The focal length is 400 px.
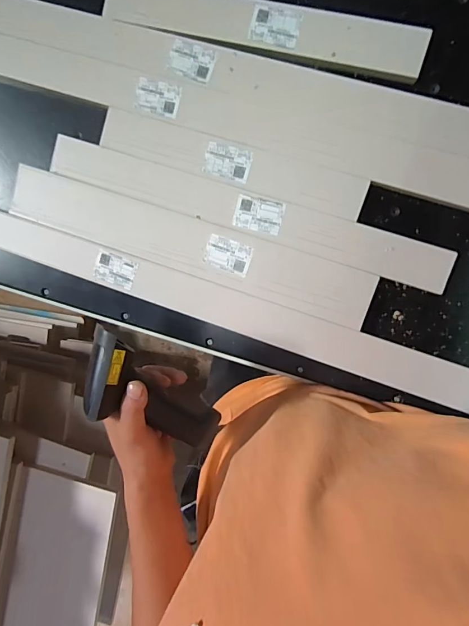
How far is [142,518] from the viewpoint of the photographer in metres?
0.418

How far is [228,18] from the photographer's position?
0.475m

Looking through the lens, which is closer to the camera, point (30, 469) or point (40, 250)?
point (40, 250)

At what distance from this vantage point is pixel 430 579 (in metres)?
0.206

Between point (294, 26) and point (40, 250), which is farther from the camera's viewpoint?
point (40, 250)

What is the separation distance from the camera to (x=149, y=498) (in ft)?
1.369

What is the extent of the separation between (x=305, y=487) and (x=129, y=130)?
46.0cm

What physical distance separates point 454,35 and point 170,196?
14.70 inches

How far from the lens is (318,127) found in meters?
0.469

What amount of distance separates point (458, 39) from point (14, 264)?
2.123ft

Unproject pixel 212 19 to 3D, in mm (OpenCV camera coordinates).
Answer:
(-27, -348, 478)

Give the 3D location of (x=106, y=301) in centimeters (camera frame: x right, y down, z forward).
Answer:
(-18.2, -1.6, 55.6)

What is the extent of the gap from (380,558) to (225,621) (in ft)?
0.351

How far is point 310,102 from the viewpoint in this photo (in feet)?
1.535

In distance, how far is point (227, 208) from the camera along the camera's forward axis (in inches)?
19.52

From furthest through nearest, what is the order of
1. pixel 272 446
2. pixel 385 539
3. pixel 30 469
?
pixel 30 469
pixel 272 446
pixel 385 539

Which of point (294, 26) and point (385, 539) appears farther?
point (294, 26)

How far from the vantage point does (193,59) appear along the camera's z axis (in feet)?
1.588

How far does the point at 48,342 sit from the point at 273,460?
1.178 meters

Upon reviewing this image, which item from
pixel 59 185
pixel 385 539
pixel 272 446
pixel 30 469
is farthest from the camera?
pixel 30 469

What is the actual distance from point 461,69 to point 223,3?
287 mm

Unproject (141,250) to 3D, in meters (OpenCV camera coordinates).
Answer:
(-0.122, -0.082, 0.519)

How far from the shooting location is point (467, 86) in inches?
18.21
